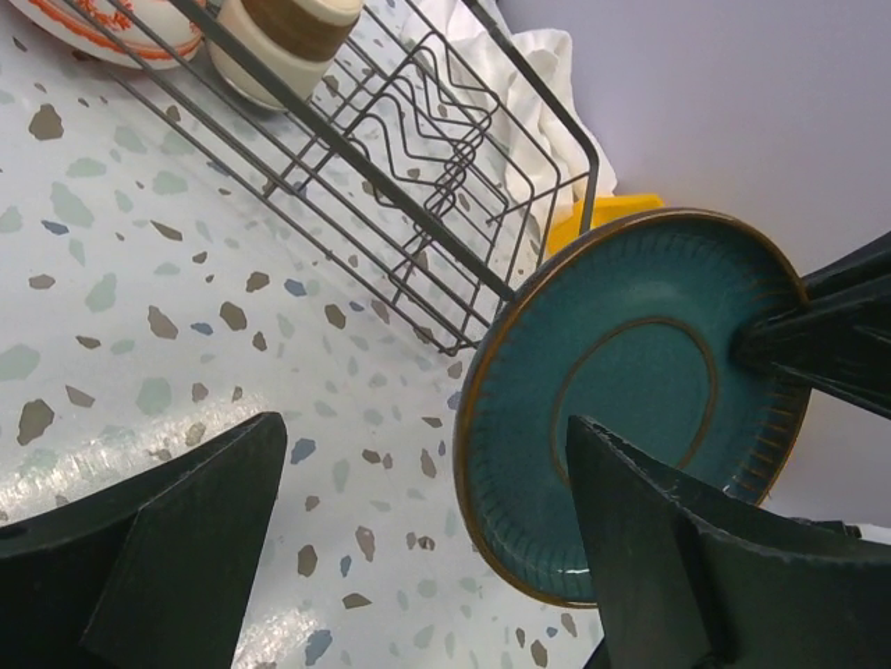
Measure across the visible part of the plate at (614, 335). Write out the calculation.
Actual size ~ 13.7 cm
Edges: (459, 500), (802, 286)
Size in pixels = sqrt((802 - 459)**2 + (500 - 286)**2) = 404 px
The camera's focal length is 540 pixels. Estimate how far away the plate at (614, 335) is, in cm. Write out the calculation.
Distance = focal length * actual size / size in pixels = 540 * 13.7 / 404 = 18.3 cm
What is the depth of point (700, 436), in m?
0.20
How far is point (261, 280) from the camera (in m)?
0.34
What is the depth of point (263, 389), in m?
0.32
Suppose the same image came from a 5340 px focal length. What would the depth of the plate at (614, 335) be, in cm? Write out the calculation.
Distance = focal length * actual size / size in pixels = 5340 * 13.7 / 404 = 181.1 cm
